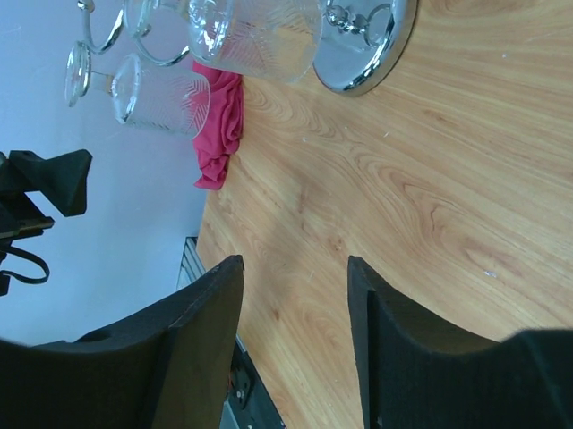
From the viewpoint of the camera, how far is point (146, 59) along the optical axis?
34.9cm

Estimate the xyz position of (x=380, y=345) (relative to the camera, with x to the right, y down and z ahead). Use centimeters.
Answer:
(2.0, 2.8, 8.1)

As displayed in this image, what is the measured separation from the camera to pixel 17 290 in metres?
0.784

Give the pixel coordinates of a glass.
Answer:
(256,36)

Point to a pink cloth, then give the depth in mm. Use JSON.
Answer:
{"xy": [220, 125], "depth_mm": 664}

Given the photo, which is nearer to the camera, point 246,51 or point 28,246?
point 246,51

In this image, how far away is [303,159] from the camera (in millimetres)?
500

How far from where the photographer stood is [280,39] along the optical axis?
25.4 cm

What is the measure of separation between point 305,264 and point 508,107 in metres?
0.295

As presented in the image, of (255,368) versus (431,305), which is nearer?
(431,305)

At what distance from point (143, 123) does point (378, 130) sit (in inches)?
8.87

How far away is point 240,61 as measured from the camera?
0.255 meters

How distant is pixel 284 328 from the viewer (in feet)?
1.741

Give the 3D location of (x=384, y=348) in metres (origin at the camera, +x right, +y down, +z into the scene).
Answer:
(0.020, 0.027, 0.077)

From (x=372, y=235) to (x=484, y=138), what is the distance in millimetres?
145

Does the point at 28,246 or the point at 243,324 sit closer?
the point at 243,324

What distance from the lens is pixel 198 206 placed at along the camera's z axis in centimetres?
87.4

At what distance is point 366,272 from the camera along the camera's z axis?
120mm

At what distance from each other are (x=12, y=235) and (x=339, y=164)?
1.076 ft
